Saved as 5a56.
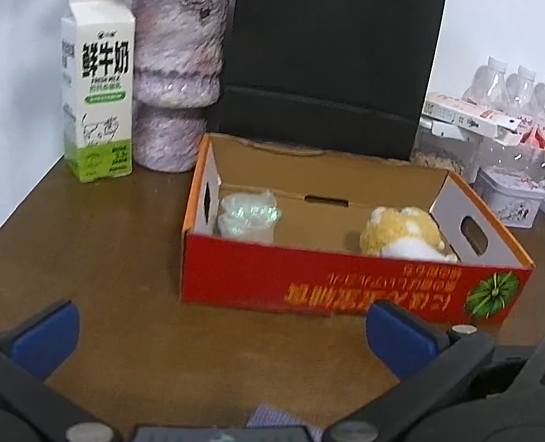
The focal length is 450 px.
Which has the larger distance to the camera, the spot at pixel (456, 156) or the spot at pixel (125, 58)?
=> The spot at pixel (456, 156).
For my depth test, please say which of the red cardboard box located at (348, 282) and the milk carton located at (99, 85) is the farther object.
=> The milk carton.
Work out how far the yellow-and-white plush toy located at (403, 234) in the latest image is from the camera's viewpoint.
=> Approx. 16.7 in.
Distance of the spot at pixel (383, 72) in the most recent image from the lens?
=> Approx. 20.4 in.
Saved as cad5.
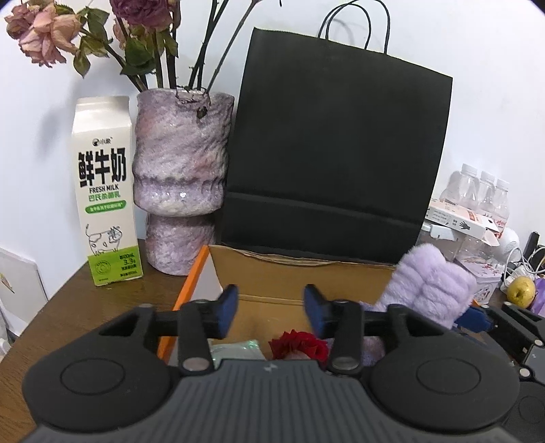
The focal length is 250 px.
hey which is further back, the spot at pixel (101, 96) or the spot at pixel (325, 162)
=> The spot at pixel (101, 96).
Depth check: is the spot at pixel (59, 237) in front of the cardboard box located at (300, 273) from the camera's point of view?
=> Nope.
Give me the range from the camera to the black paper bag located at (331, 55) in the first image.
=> Approx. 20.2 in.
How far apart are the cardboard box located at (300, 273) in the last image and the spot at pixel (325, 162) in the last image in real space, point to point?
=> Approx. 5.0 in.
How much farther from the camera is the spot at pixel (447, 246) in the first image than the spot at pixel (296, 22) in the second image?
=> 9.2 in.
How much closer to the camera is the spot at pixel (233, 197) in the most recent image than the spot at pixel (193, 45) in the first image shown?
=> 7.9 in.
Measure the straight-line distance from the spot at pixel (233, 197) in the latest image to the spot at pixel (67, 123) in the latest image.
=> Approx. 15.3 in.
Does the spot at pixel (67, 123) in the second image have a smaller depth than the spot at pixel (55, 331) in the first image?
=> Nope.
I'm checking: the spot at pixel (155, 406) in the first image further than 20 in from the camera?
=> Nope.
